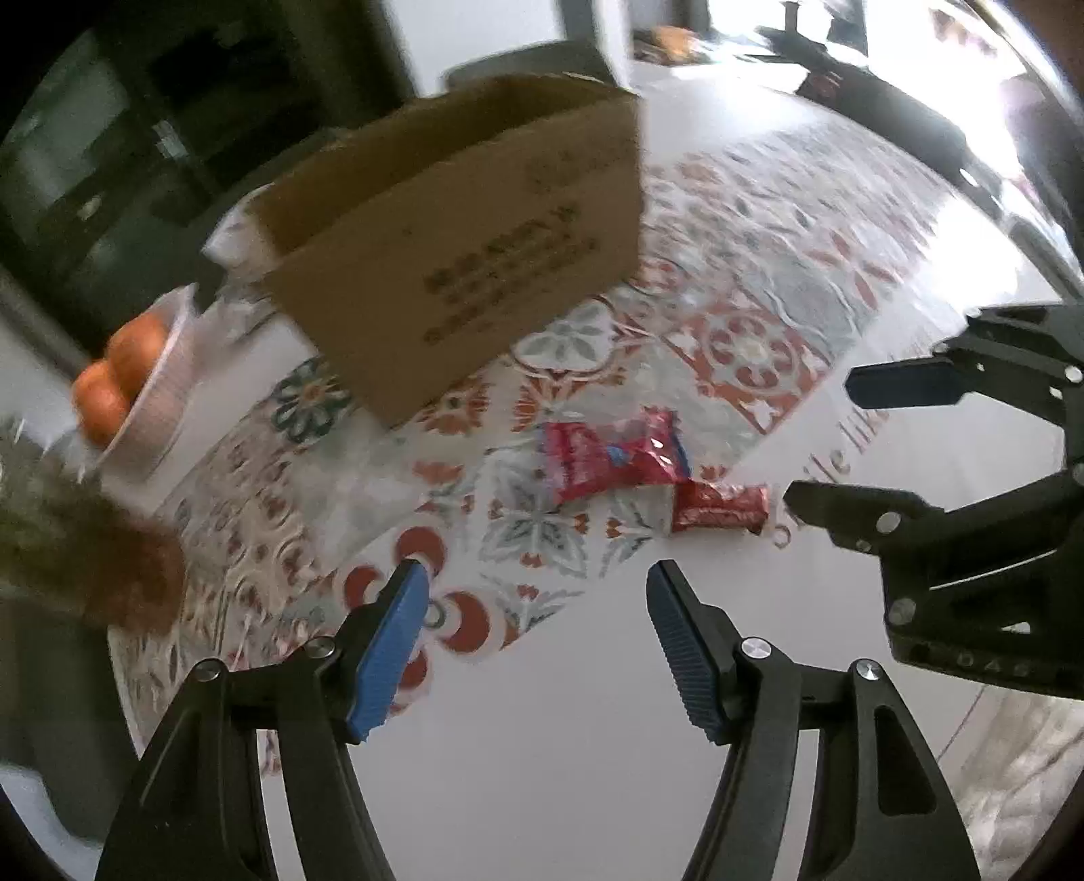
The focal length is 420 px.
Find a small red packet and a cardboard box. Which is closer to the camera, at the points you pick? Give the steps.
Small red packet: at (589, 460), depth ≈ 22.0 cm
Cardboard box: at (434, 236), depth ≈ 17.9 cm
Compare the depths: 17.9 < 22.0
Closer to the camera: cardboard box
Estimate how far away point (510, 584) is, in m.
0.222
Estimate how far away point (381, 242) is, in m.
0.164
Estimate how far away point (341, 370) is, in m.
0.208
